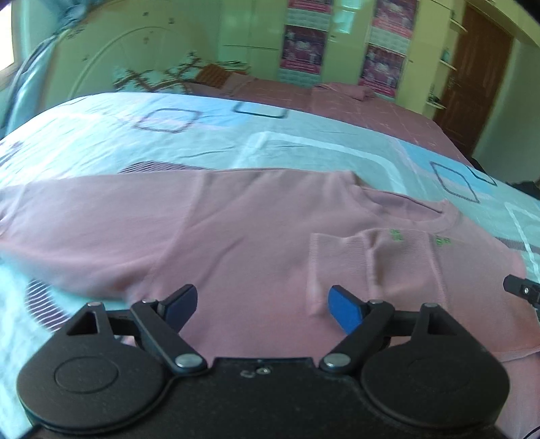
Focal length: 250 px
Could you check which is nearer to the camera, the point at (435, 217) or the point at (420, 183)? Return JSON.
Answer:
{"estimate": "point at (435, 217)"}
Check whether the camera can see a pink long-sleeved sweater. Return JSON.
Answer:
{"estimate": true}
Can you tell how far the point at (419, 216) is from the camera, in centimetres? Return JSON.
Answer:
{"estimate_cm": 29.4}
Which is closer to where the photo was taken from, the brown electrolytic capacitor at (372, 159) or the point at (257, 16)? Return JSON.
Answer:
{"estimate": null}
